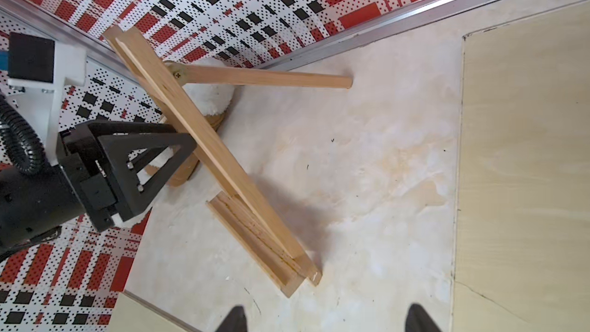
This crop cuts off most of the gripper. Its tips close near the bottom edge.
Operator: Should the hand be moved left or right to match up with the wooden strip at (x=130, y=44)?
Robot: left
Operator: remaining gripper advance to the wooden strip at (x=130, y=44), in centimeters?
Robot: 15.6
